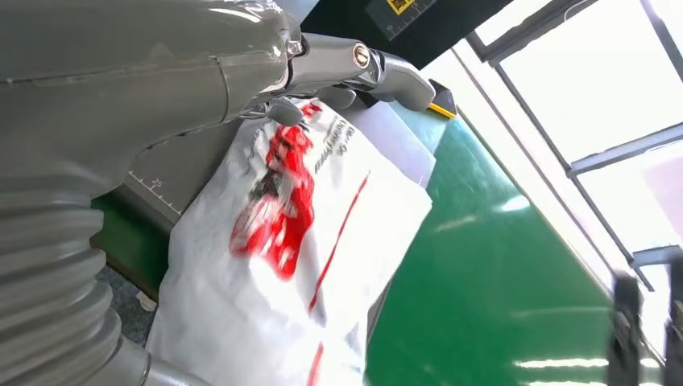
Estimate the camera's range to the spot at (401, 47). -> Approximately 41.6cm
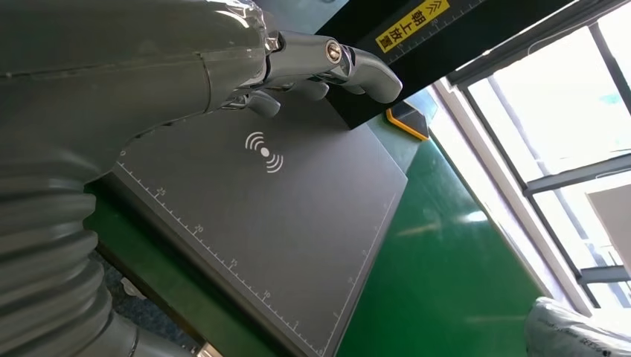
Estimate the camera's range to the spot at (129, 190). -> Approximately 26.5cm
